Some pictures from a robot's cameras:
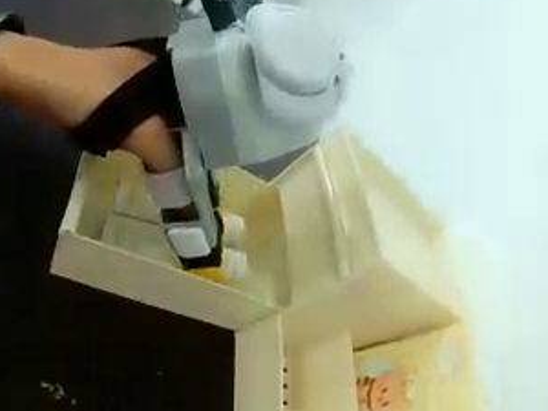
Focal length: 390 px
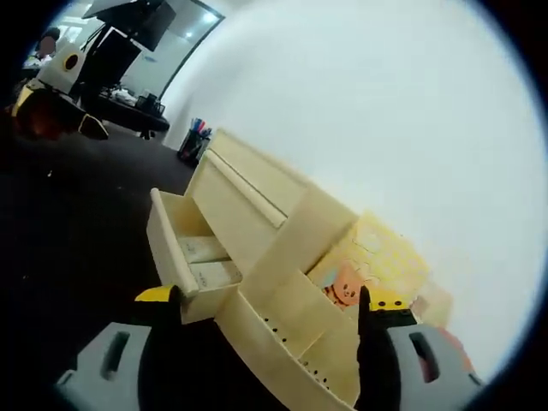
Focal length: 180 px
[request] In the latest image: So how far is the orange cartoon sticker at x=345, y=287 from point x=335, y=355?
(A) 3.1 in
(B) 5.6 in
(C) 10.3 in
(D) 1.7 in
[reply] (A)
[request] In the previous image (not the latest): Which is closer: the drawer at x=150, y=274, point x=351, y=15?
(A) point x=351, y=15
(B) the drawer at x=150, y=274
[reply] (B)
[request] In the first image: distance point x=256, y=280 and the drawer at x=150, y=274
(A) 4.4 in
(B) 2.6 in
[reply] (A)
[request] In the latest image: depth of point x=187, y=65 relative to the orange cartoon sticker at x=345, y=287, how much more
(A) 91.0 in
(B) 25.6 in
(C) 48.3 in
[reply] (C)
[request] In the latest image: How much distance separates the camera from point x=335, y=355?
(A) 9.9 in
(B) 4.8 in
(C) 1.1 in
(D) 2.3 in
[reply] (B)
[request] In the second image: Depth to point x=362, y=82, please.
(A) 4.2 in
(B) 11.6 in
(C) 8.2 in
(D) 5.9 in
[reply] (B)
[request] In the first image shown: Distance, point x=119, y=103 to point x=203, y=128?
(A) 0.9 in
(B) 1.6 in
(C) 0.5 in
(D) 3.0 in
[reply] (B)
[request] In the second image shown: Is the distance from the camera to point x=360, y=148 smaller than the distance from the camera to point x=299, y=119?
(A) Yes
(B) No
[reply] (A)
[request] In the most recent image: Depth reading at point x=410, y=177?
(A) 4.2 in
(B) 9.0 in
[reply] (B)
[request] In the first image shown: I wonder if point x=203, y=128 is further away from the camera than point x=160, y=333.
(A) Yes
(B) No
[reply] (B)
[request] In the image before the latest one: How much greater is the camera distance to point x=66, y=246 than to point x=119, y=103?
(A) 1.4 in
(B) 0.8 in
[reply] (A)
